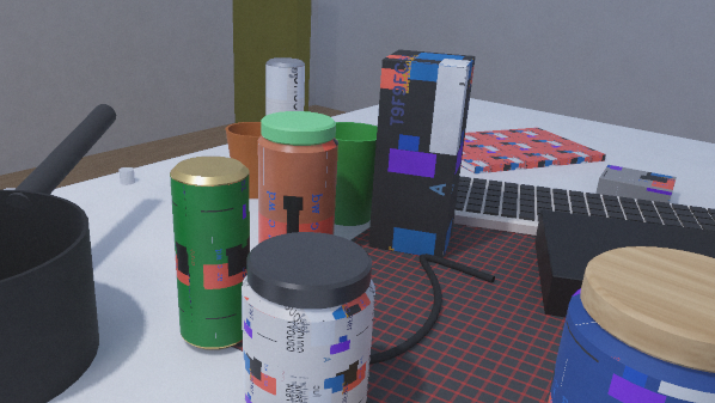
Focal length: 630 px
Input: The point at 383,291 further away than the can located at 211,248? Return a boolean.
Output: true
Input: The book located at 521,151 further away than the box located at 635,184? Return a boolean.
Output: true
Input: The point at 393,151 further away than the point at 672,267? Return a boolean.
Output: true
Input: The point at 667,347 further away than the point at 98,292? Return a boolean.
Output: false
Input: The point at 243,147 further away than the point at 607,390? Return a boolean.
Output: true
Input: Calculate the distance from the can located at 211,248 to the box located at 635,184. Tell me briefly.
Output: About 57.3 cm apart.
